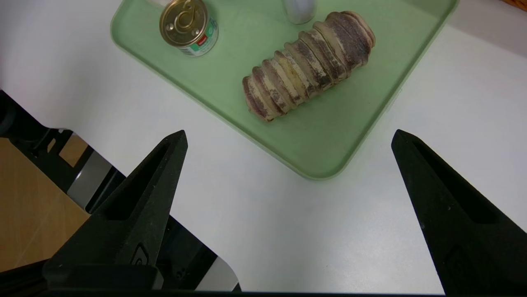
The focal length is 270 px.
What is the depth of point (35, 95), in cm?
41.9
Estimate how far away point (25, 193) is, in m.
1.41
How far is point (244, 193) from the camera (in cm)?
32.7
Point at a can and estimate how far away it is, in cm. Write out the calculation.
Position in the image: (187, 24)
Edges: (159, 28), (217, 28)
Apparent size = 217 - 159 = 58 px
Real size ~ 7.1 cm
Distance = focal length * real size / apparent size = 270 * 7.1 / 58 = 33.1 cm
